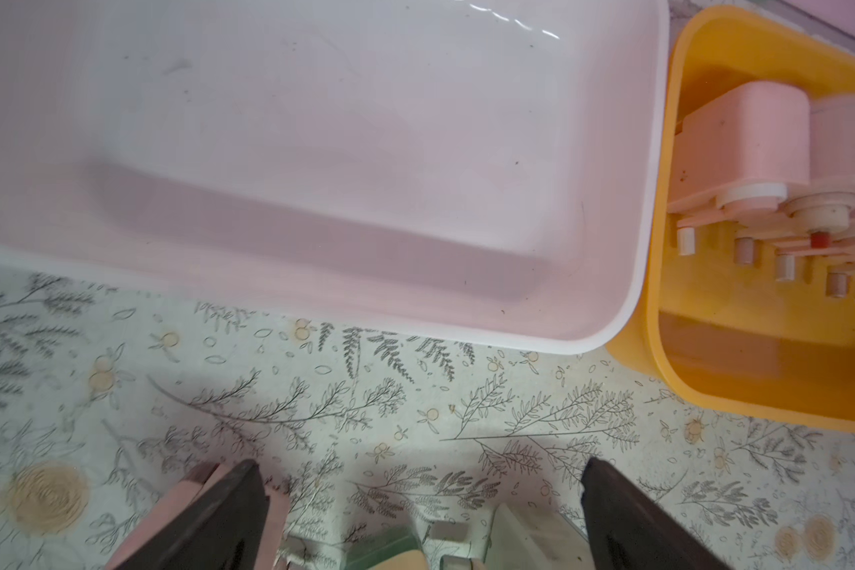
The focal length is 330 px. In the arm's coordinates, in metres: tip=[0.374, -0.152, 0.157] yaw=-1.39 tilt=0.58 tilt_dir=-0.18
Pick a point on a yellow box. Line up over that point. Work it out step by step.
Yellow box: at (754, 346)
Where the gripper would land: (382, 373)
Gap right in the image ≈ 0.330 m
Gap up in the image ≈ 0.010 m
Image right, in the arm's axes = (cos(yaw), sin(yaw)) = (cos(-1.39), sin(-1.39)) = (0.180, -0.984)
Image up, in the arm's axes = (-sin(yaw), cos(yaw)) = (0.984, 0.180)
Move = gap right · image right + gap up · image up = 0.330 · (0.180, -0.984) + 0.010 · (0.984, 0.180) = (0.069, -0.323) m
New position = tip + move = (0.374, -0.152) + (0.069, -0.323) = (0.443, -0.475) m
Length of the move = √(0.069² + (-0.323)²) = 0.330 m
Already lined up (within 0.02 m)? 0.330 ≥ 0.02, so no
